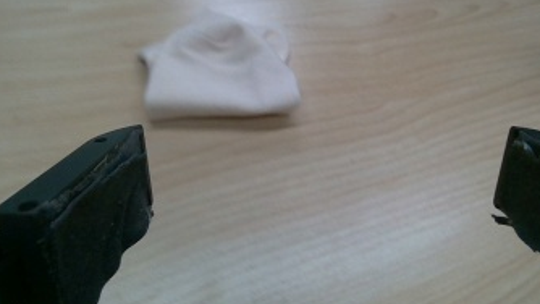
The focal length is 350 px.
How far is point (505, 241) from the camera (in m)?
0.168
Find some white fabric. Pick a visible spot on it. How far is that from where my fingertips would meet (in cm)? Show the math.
Where the fingertips would meet: pixel (316, 156), depth: about 11.4 cm
White fabric: pixel (220, 75), depth: about 20.4 cm
Forward = object depth - fingertip depth = 20.4 - 11.4 = 9.0 cm
Right of the fingertips: about -4.8 cm
Down from the fingertips: about -4.1 cm
Total distance = sqrt(forward^2 + right^2 + down^2) = sqrt(9.0^2 + (-4.8)^2 + (-4.1)^2) = 11.0 cm
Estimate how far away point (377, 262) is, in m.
0.155
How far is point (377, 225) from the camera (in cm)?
16.7
